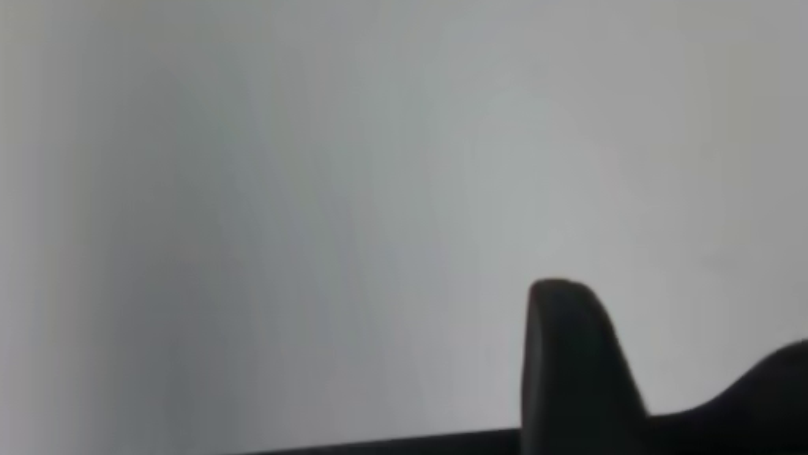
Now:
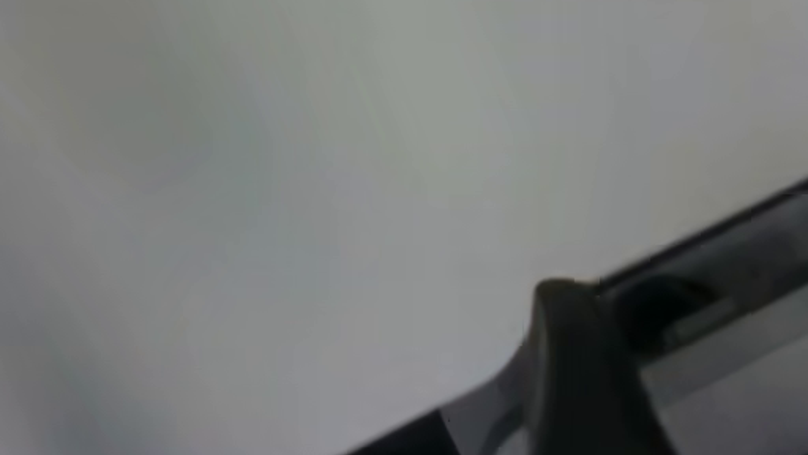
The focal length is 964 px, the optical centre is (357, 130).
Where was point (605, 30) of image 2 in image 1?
out of view
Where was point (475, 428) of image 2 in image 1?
out of view
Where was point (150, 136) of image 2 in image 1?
out of view
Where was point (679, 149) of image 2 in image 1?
out of view
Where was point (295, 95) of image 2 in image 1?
out of view
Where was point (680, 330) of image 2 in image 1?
out of view
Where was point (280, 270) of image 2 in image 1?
[491, 151]
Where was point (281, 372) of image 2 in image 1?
[449, 266]
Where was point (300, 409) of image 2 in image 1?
[454, 319]
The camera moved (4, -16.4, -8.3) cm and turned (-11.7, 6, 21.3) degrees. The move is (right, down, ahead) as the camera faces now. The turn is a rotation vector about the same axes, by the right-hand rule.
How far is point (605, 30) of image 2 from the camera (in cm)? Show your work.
Match in image 1: out of view, so can't triangulate
Estimated depth ≈ 51.4 cm
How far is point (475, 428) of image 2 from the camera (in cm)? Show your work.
Match in image 1: out of view, so can't triangulate
Estimated depth ≈ 99.1 cm
